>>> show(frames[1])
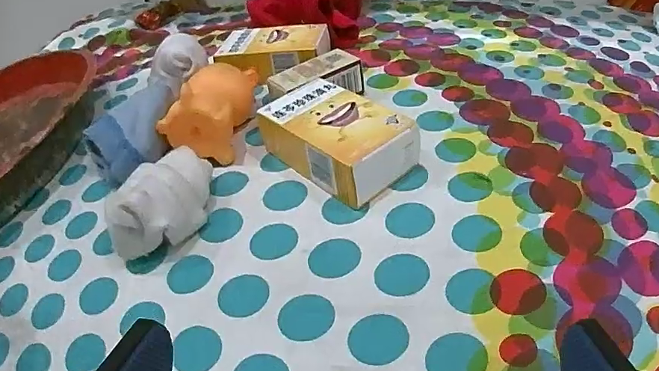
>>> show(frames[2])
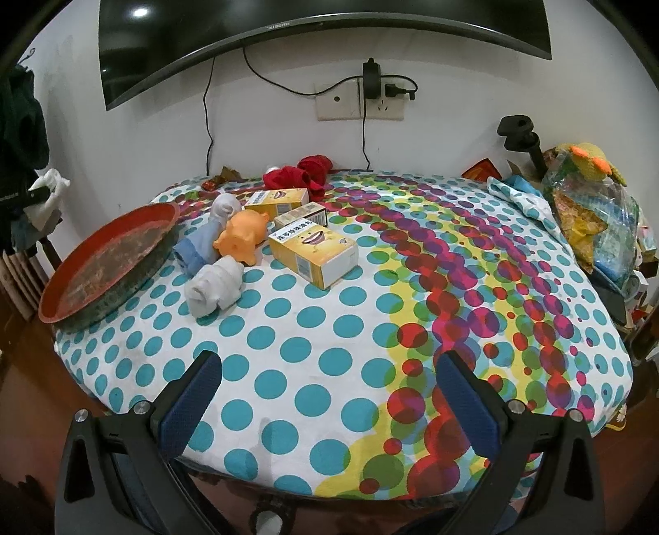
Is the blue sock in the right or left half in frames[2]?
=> Left.
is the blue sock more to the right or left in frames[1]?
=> Left.
